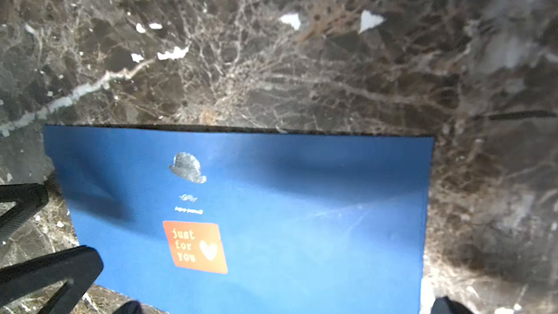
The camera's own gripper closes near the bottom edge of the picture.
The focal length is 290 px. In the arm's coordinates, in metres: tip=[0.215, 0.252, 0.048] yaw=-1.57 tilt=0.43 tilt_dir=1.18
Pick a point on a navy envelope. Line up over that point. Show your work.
Navy envelope: at (281, 215)
Spot straight below the gripper: (324, 242)
Offset right in the picture ≈ -0.020 m
Offset up in the picture ≈ 0.008 m
Picture right, in the arm's axes = (cos(yaw), sin(yaw)) = (cos(-1.57), sin(-1.57)) = (0.001, -1.000)
Picture up, in the arm's axes = (-sin(yaw), cos(yaw)) = (1.000, 0.001)
Move = offset right * picture right + offset up * picture up = -0.020 * (0.001, -1.000) + 0.008 * (1.000, 0.001) = (0.008, 0.020) m
New position = tip + move = (0.215, 0.252) + (0.008, 0.020) = (0.223, 0.272) m
Distance to move = sqrt(0.008^2 + 0.020^2) = 0.022 m
Lined up already (within 0.02 m)? 0.022 >= 0.02, so no
